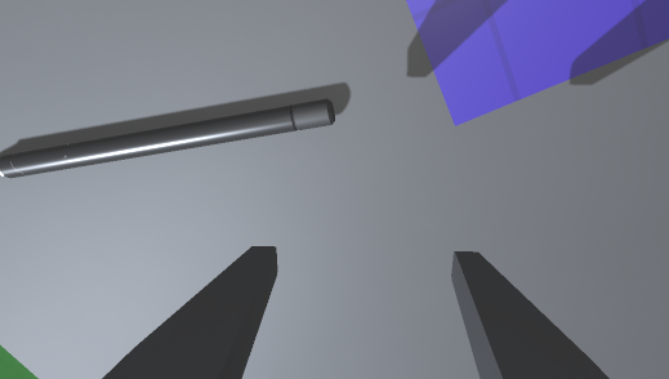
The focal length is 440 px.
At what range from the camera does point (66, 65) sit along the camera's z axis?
14.8cm

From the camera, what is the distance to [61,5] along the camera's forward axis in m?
0.140

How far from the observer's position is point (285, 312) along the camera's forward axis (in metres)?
0.181

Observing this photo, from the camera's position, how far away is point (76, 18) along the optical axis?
14.2cm

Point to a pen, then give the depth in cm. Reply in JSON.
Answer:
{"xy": [165, 139], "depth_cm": 14.6}

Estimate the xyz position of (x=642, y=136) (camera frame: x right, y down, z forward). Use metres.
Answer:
(0.102, -0.018, 0.137)

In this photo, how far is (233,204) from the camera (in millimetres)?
163

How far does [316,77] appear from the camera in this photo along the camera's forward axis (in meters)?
0.141

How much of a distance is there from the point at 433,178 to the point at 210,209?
3.23 inches

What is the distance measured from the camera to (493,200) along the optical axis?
0.498 ft

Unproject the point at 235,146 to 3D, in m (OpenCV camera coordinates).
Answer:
(-0.034, -0.015, 0.154)

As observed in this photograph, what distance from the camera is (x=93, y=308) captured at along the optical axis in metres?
0.190
